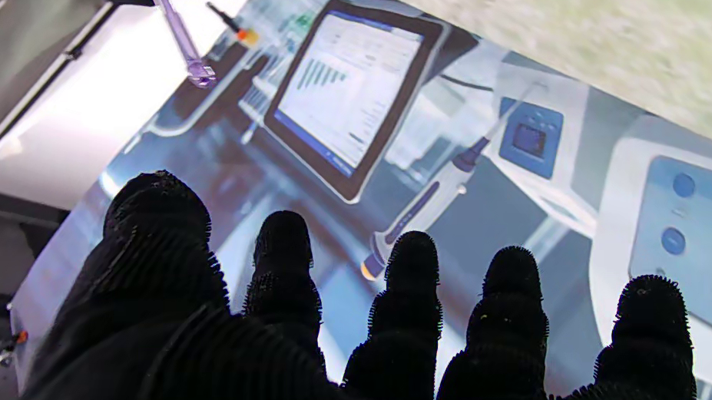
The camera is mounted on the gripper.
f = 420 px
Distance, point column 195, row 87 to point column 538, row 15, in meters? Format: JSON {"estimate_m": 0.919}
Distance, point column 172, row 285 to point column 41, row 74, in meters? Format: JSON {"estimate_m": 1.515}
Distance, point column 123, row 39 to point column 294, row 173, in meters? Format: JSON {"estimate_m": 0.848}
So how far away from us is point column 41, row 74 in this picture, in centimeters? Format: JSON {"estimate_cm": 124.6}
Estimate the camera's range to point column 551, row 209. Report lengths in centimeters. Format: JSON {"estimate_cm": 53.2}
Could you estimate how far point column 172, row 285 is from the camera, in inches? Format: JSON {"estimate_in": 2.9}
